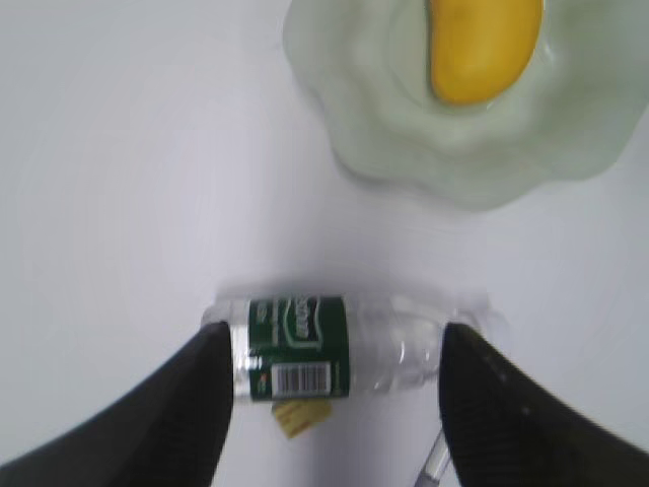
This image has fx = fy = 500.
Point (600, 192) is at a depth of three hundred twenty-nine millimetres.
The camera is separated from point (307, 29) by two hundred seventy-four millimetres.
Point (135, 231) has a depth from the camera of three hundred fifteen millimetres.
In this image, the depth of point (538, 236) is roughly three hundred twenty-eight millimetres.
Point (507, 306) appears at a camera distance of three hundred twenty-nine millimetres.
The distance from point (296, 379) to point (538, 236) is one hundred eighty-three millimetres.
Along the camera's viewing axis, point (330, 367) is two hundred sixty-eight millimetres out.
